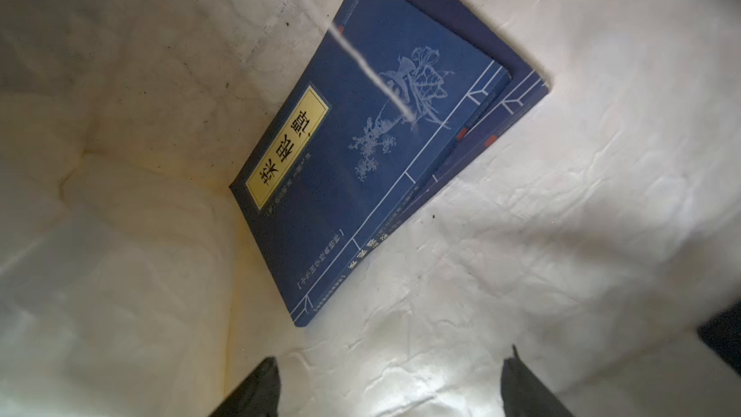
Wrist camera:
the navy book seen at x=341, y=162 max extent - 181mm
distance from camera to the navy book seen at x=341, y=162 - 194mm
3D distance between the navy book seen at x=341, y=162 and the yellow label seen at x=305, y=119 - 46mm
